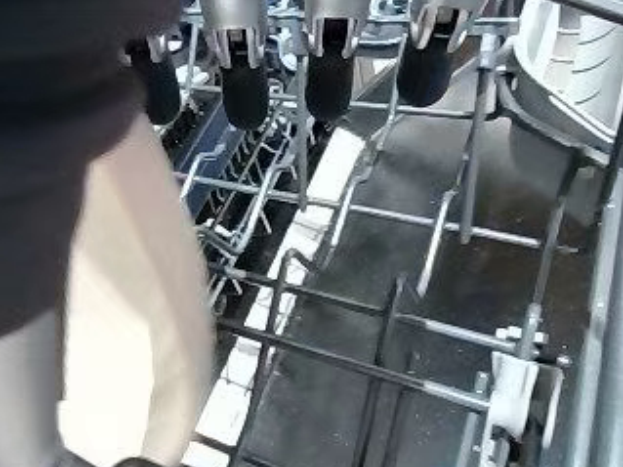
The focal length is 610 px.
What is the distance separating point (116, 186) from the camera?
0.11 m

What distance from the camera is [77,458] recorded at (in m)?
0.15

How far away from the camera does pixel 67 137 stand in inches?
2.23

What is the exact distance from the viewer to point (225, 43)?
0.17m

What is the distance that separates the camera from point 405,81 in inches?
7.30

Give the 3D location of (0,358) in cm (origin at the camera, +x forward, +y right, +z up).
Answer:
(6.5, -3.5, -1.4)

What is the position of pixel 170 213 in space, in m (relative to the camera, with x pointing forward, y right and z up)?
(0.122, -0.028, 0.004)

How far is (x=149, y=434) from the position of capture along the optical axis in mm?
154

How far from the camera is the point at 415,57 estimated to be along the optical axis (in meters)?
0.17

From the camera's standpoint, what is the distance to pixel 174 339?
0.453 ft

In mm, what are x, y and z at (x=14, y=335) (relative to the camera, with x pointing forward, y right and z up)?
(65, -33, -11)

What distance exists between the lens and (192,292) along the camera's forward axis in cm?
13.7
